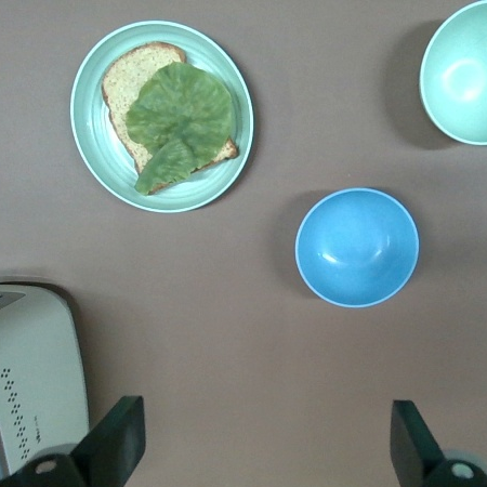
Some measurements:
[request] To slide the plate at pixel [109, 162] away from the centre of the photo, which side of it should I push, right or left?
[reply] Right
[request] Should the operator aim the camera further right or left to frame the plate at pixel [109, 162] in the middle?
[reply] Left
